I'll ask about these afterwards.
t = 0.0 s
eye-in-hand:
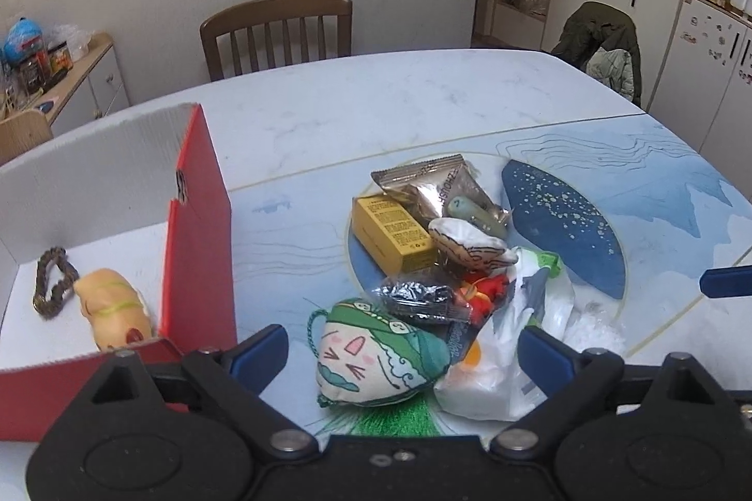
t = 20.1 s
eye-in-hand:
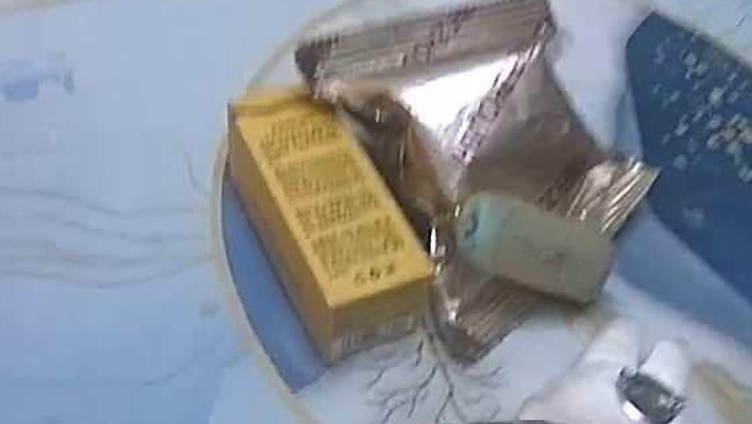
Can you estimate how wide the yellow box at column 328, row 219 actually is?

3.8 cm

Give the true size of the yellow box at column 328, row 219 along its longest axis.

7.8 cm

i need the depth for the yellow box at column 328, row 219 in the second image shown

25.7 cm

